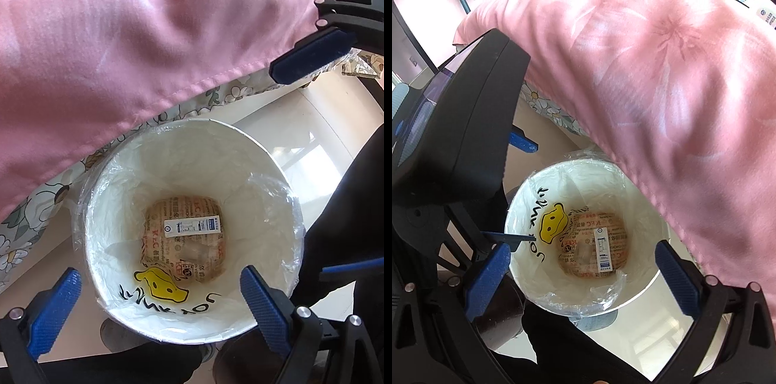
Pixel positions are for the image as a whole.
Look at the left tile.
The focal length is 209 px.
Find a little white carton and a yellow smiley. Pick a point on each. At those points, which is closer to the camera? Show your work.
Little white carton: at (192, 226), depth ≈ 43.8 cm
Yellow smiley: at (160, 285), depth ≈ 33.5 cm
Comparison: 33.5 < 43.8
Closer to the camera: yellow smiley
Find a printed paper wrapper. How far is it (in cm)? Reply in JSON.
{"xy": [180, 255], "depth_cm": 47.2}
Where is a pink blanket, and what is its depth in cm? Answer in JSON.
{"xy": [23, 105], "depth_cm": 6.0}
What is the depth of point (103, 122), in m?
0.098
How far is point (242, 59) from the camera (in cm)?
11.3
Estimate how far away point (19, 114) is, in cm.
6.2
